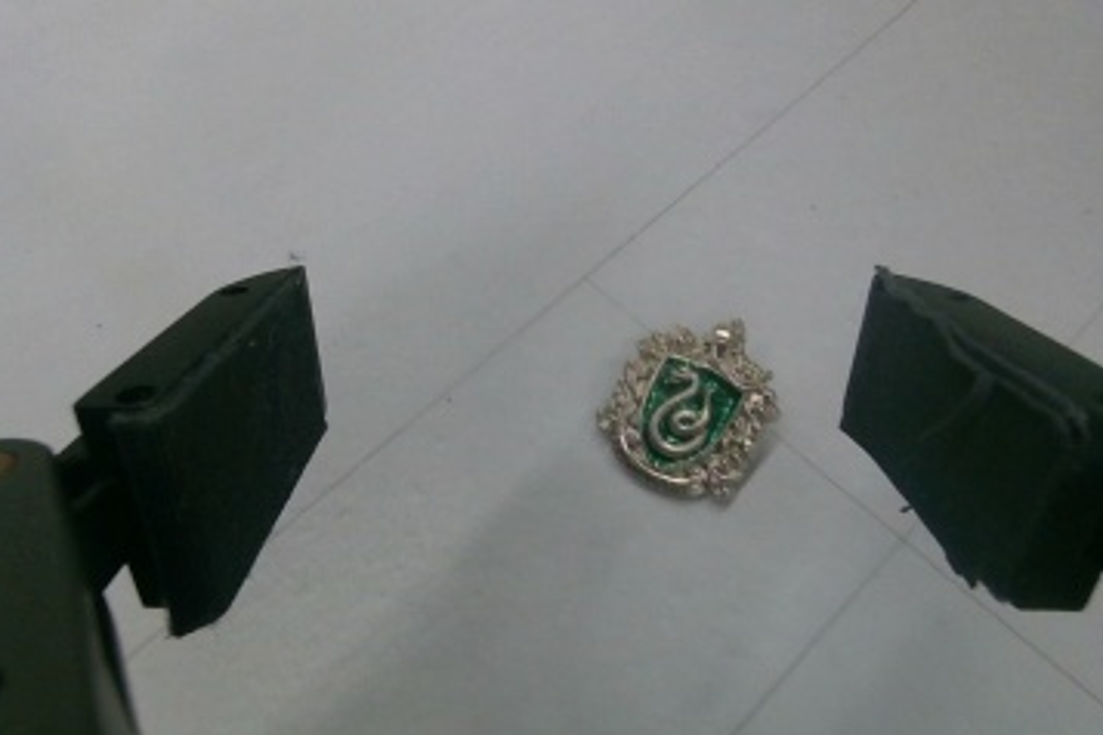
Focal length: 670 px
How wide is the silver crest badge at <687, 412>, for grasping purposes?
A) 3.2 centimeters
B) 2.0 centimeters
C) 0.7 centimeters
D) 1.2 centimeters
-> A
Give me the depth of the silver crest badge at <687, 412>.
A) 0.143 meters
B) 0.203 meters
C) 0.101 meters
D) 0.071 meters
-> A
